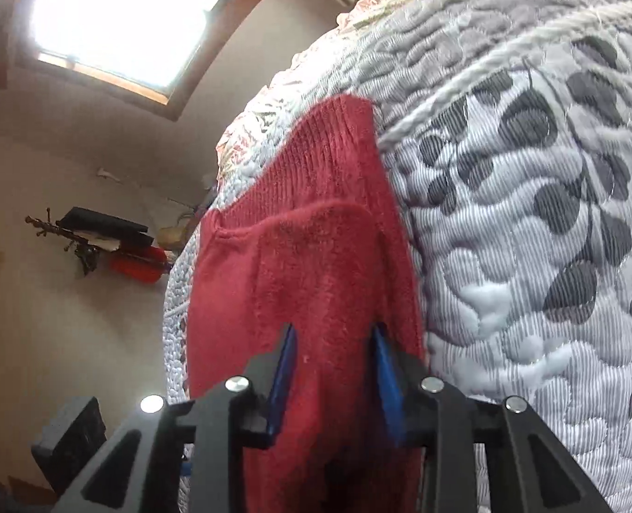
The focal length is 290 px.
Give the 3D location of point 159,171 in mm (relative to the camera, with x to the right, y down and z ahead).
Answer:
(-1388, -748, 2174)

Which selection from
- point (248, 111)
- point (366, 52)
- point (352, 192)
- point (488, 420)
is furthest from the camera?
point (248, 111)

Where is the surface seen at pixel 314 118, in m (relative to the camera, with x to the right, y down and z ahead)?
(-0.002, -0.089, 0.168)

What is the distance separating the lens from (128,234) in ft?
5.739

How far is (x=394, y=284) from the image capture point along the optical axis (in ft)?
0.370

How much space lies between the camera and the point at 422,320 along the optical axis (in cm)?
12.6

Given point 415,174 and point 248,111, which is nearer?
point 415,174

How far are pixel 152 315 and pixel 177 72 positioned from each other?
6.243 feet

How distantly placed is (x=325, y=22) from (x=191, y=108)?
3.548 feet

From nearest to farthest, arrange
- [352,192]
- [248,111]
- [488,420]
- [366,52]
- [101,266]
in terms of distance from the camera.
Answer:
[488,420] → [352,192] → [366,52] → [248,111] → [101,266]

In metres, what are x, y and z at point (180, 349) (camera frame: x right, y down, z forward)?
(-0.272, 0.182, 0.502)

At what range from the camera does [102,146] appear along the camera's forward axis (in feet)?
5.780

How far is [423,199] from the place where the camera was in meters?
0.128

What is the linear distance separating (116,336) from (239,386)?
242.3 centimetres

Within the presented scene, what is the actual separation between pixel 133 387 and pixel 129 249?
3.609ft

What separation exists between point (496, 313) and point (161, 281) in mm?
2611

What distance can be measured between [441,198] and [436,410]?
9.2 cm

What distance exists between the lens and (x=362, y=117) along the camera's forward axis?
15.1cm

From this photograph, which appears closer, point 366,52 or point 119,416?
point 366,52

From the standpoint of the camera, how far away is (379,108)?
0.501ft

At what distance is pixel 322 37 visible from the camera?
2.838 feet

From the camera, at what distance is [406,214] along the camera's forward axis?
13.8 cm

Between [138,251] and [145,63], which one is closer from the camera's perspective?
[145,63]
